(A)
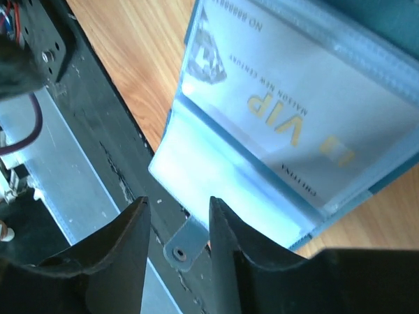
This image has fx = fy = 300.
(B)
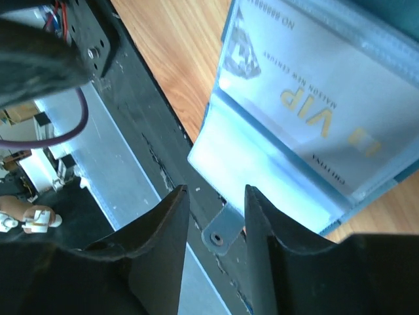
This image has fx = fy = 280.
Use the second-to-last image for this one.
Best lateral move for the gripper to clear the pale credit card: left.
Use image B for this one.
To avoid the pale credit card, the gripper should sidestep left.
